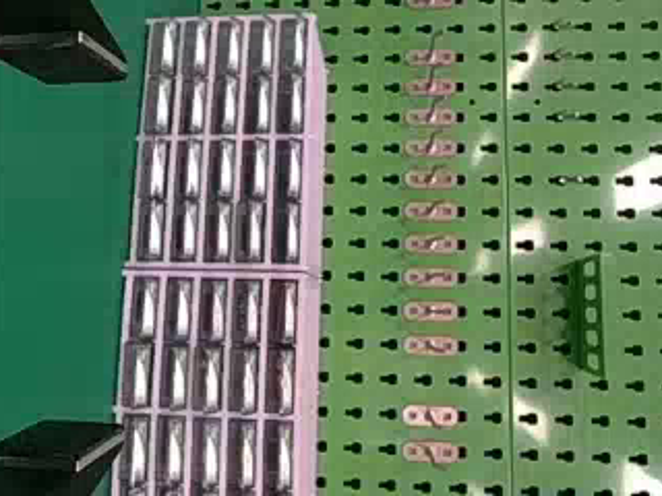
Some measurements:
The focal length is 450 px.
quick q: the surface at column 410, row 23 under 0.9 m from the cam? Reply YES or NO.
YES.

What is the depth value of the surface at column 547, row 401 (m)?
0.620 m.

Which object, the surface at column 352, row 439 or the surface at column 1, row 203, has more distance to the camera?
The surface at column 352, row 439.

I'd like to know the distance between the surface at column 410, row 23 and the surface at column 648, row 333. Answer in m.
0.591 m.

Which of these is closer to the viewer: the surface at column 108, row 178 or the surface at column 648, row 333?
The surface at column 108, row 178.

